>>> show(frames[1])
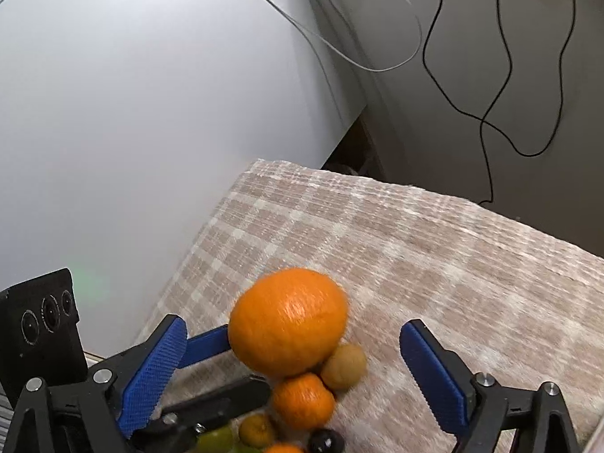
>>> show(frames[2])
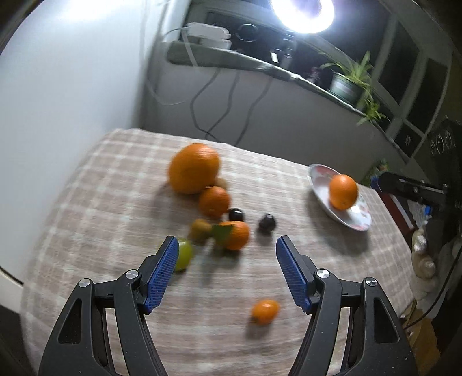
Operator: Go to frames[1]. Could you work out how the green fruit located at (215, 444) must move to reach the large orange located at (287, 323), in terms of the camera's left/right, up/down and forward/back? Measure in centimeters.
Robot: Right by 5.2 cm; up by 10.4 cm; back by 2.1 cm
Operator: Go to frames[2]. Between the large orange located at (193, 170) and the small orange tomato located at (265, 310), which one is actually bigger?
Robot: The large orange
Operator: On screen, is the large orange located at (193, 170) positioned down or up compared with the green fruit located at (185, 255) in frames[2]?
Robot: Up
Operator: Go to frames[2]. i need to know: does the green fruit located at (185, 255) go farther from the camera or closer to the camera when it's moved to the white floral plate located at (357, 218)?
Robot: Farther
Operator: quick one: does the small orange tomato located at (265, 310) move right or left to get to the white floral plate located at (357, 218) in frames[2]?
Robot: Right
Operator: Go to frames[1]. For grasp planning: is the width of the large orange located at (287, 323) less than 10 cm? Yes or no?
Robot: Yes
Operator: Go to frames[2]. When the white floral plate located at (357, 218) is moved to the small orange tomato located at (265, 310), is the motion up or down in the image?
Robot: Down
